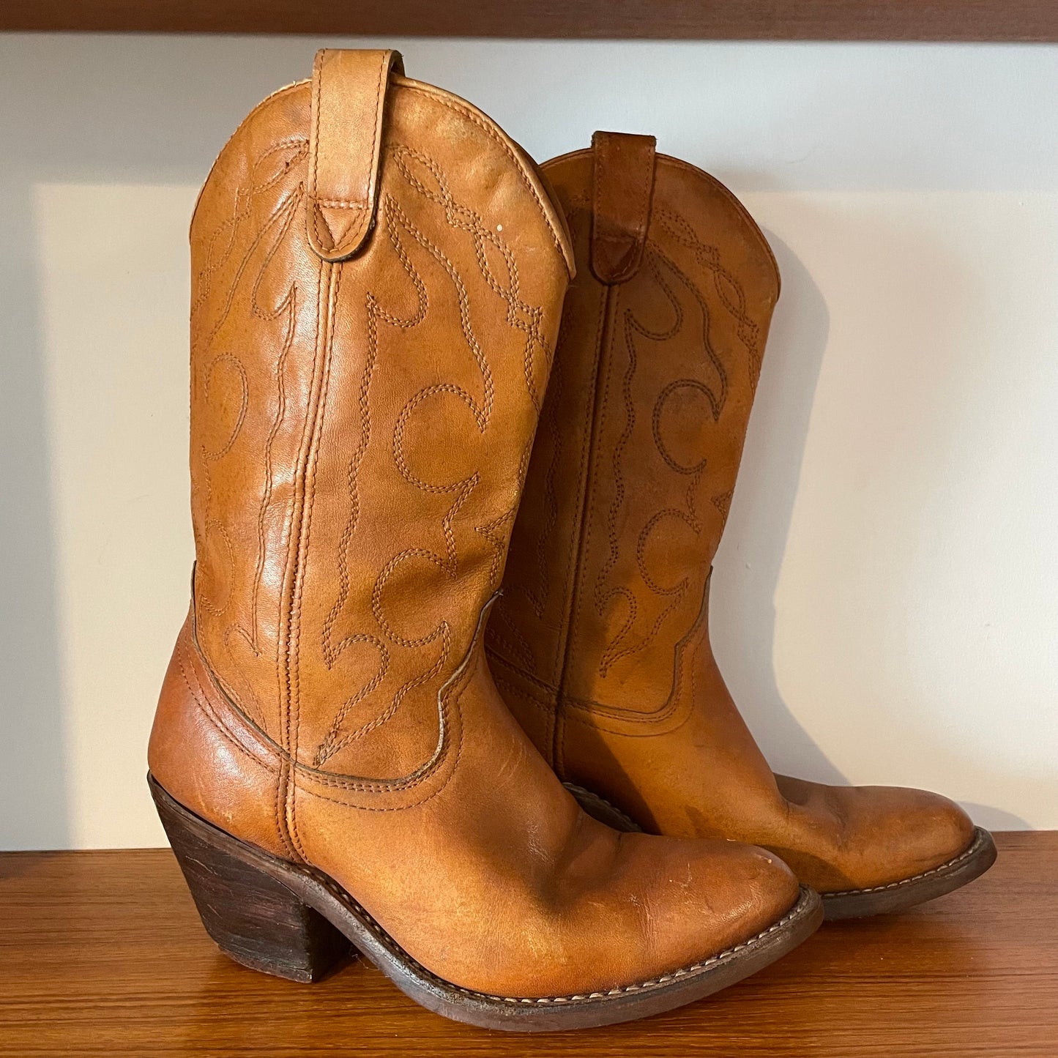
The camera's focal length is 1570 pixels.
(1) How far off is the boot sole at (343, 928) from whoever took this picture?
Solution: around 62.4 centimetres
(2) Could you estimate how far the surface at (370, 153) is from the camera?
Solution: around 55.3 centimetres
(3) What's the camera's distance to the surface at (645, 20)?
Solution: around 72.3 centimetres
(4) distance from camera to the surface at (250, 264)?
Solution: around 58.3 centimetres
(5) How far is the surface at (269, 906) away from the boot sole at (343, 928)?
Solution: around 3.2 centimetres
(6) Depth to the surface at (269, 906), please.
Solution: around 63.3 centimetres
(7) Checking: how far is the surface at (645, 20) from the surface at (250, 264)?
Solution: around 25.1 centimetres
